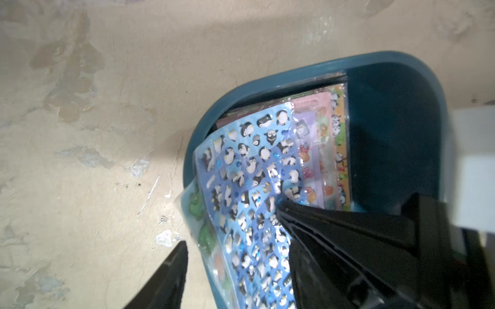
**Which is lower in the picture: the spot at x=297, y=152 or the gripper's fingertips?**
the gripper's fingertips

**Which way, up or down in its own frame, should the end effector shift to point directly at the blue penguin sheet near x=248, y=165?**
up

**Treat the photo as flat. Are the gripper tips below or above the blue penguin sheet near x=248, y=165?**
below

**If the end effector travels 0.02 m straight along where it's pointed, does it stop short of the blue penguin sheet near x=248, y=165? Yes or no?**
yes

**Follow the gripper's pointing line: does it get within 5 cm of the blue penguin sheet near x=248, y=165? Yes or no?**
yes

